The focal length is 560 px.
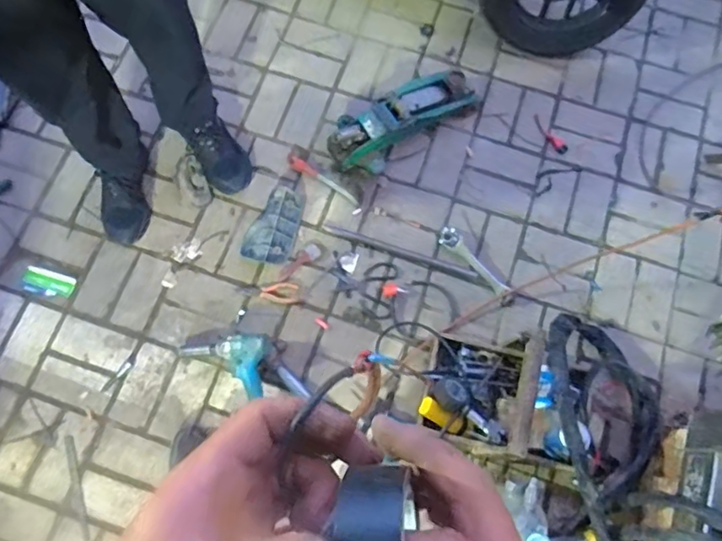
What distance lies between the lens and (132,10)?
88.7cm

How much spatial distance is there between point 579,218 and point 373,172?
532mm

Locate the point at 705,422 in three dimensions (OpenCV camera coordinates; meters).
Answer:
(0.630, 0.278, 1.016)

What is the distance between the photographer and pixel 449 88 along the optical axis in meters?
1.339

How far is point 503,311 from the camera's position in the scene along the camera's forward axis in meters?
1.320

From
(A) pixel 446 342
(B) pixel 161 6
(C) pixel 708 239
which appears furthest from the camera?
(C) pixel 708 239

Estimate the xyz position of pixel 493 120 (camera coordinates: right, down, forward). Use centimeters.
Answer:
(34.9, -39.6, 146.3)

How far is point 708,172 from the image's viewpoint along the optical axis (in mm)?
1417

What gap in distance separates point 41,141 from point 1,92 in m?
0.189

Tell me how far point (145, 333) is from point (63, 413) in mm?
244

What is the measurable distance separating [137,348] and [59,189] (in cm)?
46.5

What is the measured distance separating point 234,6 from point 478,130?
772 mm

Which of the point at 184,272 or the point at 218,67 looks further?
the point at 218,67

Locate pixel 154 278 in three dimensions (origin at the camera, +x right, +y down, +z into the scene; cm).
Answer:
(-49.4, 1.9, 133.1)

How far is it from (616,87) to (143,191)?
1266mm

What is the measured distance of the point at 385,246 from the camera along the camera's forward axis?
4.471 ft

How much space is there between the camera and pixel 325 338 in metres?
1.291

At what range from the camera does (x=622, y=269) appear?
1361 millimetres

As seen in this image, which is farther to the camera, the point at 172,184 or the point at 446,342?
the point at 172,184

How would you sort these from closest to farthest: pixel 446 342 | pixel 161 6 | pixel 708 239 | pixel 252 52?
pixel 161 6 < pixel 446 342 < pixel 708 239 < pixel 252 52

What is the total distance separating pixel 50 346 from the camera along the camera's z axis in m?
1.287

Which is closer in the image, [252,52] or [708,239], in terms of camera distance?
[708,239]

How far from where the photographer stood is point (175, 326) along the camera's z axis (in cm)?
130.4
